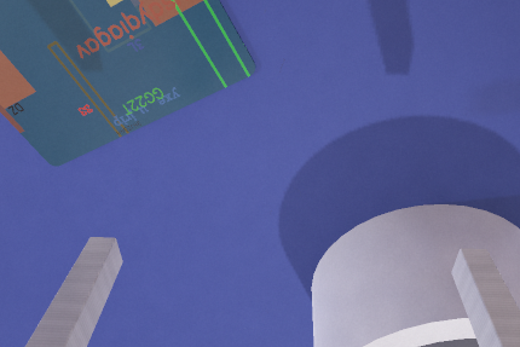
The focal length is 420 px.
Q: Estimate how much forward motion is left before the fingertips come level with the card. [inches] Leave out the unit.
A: 1.9
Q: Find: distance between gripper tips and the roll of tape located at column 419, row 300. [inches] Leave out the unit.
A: 1.9
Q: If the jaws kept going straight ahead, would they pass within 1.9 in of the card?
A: No
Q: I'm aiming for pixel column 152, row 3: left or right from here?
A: left
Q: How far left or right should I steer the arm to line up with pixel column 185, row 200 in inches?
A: left: 1.5
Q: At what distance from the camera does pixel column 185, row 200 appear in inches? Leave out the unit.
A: 6.4
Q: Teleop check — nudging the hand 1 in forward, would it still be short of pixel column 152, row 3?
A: Yes
